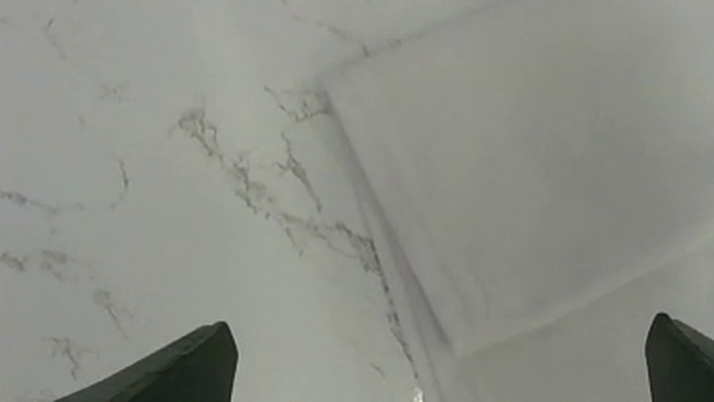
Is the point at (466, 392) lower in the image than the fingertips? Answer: yes
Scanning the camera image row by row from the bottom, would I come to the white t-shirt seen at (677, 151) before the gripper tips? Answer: no
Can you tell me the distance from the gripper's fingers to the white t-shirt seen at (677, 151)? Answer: 19.3 centimeters
